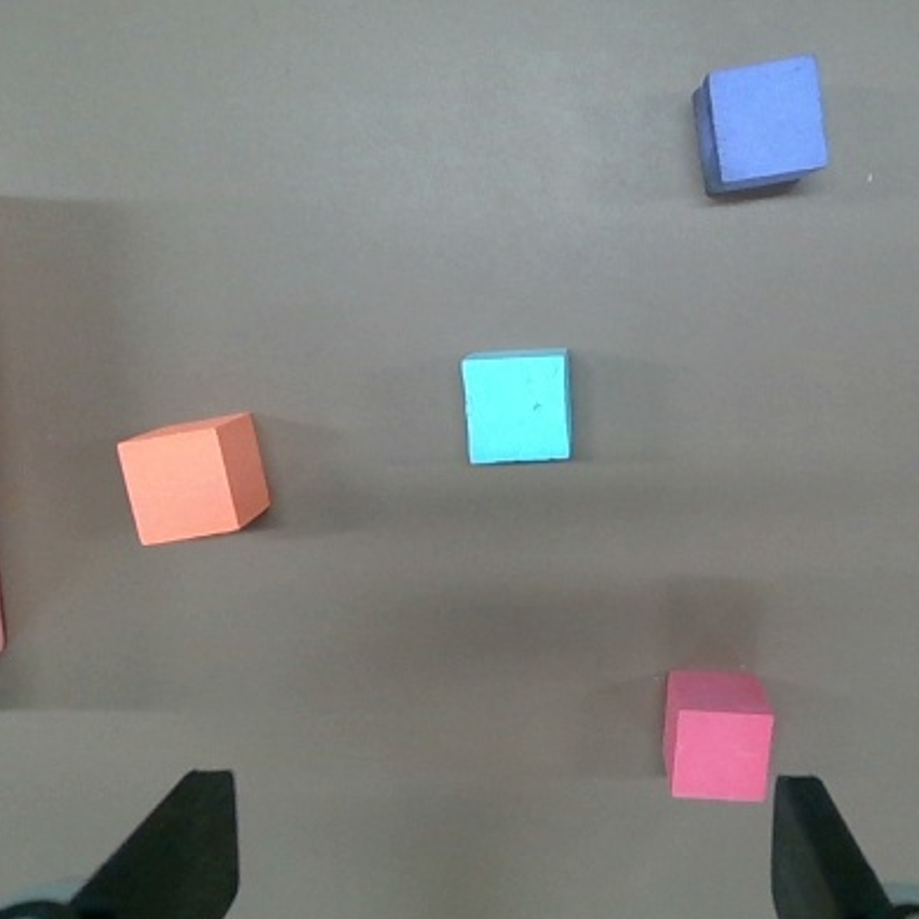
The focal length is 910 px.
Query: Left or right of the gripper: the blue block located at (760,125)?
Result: From the hand's current position, the blue block located at (760,125) is to the right.
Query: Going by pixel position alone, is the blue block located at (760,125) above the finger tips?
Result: Yes.
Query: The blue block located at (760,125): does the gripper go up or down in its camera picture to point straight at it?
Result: In this camera frame, the fingers aim at the blue block located at (760,125) once they move up.
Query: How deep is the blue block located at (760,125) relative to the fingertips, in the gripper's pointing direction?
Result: For the fingertips to be even with the blue block located at (760,125), the arm must advance 34.4 cm.
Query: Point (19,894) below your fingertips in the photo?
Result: Yes.
